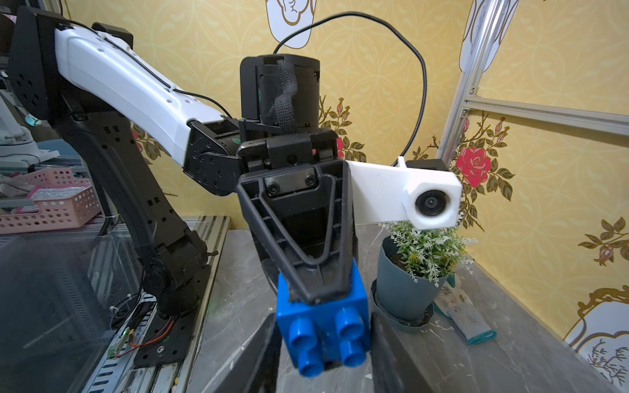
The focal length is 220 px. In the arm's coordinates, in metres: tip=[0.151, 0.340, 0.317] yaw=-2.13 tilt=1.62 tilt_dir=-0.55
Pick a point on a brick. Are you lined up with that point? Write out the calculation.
Brick: pixel (323, 327)
Where the gripper would land if lowered straight down: (322, 323)
Gap right in the image ≈ 0.000 m
Gap up in the image ≈ -0.011 m
Image right, in the arm's axes = (cos(yaw), sin(yaw)) = (cos(-2.13), sin(-2.13)) = (-0.531, -0.848)
Image up, in the arm's axes = (-sin(yaw), cos(yaw)) = (0.848, -0.531)
Move = gap right * image right + gap up * image up = 0.000 * (-0.531, -0.848) + (-0.011) * (0.848, -0.531) = (-0.009, 0.006) m
New position = tip + move = (0.151, 0.340) + (-0.009, 0.006) = (0.142, 0.346) m
Length of the move = sqrt((-0.009)^2 + 0.006^2) = 0.011 m
Lined up (within 0.02 m)? 0.011 < 0.02, so yes
